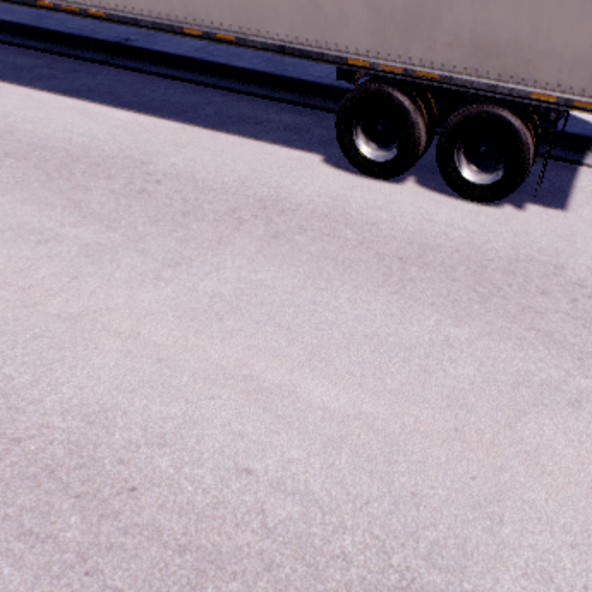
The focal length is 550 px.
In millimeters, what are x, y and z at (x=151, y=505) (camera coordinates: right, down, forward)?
(-817, 1235, 3265)

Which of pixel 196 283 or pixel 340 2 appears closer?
pixel 196 283

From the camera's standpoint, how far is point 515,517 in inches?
118

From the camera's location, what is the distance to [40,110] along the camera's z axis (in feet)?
28.8

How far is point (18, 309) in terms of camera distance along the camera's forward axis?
193 inches

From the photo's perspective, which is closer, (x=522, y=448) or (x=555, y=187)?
(x=522, y=448)

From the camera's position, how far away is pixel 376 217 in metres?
6.15

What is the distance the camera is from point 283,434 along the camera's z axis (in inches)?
143

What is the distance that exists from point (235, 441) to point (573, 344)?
9.33ft

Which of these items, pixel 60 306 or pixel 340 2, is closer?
pixel 60 306

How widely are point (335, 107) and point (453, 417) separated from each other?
21.2 feet

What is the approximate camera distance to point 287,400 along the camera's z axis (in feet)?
12.8

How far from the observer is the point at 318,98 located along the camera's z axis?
9.27 meters

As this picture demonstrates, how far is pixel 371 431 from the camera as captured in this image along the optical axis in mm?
3622

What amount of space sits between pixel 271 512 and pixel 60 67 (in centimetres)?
956

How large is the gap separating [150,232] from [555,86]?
4.26 meters

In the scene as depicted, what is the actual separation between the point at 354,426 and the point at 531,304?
7.24 ft

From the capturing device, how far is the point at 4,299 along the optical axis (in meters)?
5.03

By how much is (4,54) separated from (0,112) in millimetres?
3046

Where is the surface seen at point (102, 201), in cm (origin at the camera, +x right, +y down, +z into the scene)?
(-198, -94, 648)

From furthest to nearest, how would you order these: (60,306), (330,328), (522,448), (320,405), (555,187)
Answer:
(555,187)
(60,306)
(330,328)
(320,405)
(522,448)

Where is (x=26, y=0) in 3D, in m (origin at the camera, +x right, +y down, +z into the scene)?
(-3.25, -3.61, 8.17)

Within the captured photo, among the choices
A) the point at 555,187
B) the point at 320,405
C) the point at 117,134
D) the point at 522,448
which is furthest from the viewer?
the point at 117,134
